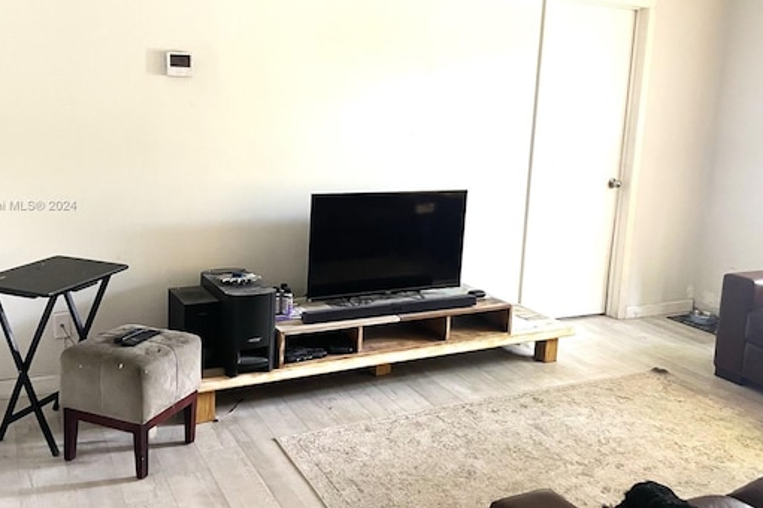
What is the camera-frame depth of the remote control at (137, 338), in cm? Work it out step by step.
Edge pixels: (119, 346), (155, 329)
Real size parallel to the image plane ≈ 15.5 cm
Apparent size = √((155 - 119)² + (346 - 329)²) = 40 px
Focal length ≈ 710 px
Depth = focal length · real size / apparent size = 710 · 15.5 / 40 = 275.1 cm
